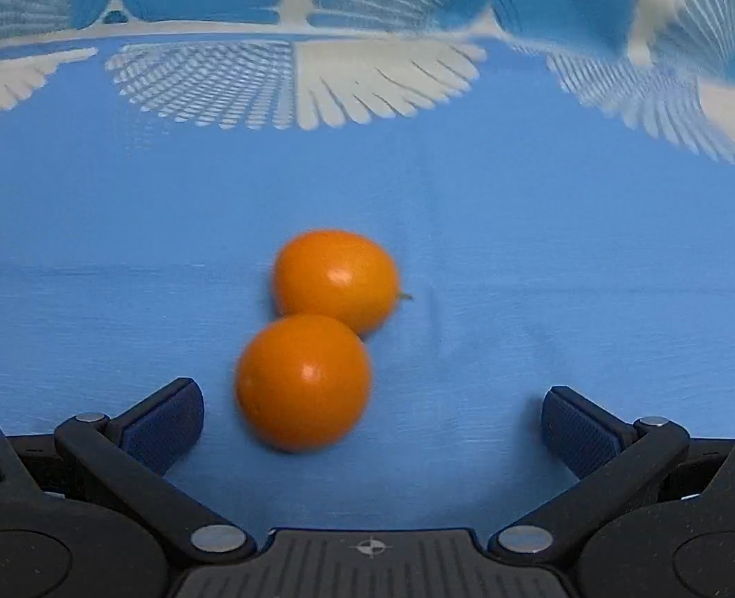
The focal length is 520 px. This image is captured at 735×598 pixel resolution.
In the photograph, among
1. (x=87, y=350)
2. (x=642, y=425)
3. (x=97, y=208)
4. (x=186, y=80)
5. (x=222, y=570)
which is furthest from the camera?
(x=186, y=80)

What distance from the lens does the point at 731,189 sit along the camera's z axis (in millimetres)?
243

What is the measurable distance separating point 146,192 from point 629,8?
392 millimetres

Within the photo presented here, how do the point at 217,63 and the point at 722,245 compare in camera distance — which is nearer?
the point at 722,245

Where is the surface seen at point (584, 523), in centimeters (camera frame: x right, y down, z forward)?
(2.9, 3.0, 6.1)

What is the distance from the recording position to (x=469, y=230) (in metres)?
0.204

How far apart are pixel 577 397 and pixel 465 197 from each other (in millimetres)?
121

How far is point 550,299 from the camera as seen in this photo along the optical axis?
18.0cm

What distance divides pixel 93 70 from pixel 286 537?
1.158ft

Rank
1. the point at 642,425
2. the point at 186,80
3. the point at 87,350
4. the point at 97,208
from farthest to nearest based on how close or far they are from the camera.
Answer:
the point at 186,80
the point at 97,208
the point at 87,350
the point at 642,425

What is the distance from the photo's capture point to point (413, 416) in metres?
0.146

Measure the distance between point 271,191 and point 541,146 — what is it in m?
0.142

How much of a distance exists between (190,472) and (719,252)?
0.233 meters

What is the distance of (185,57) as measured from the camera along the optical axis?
12.23 inches

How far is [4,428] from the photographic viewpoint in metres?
0.131

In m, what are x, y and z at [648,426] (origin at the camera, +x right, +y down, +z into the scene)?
(0.054, 0.025, 0.089)

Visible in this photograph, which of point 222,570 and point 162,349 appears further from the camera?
point 162,349

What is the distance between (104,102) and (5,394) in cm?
20.2

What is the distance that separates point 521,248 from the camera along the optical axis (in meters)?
0.198

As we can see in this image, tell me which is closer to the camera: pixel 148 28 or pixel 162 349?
pixel 162 349

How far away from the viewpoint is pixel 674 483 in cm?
7.7

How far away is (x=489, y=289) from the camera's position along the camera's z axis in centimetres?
18.2

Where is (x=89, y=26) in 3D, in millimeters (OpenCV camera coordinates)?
(-221, -210, 328)
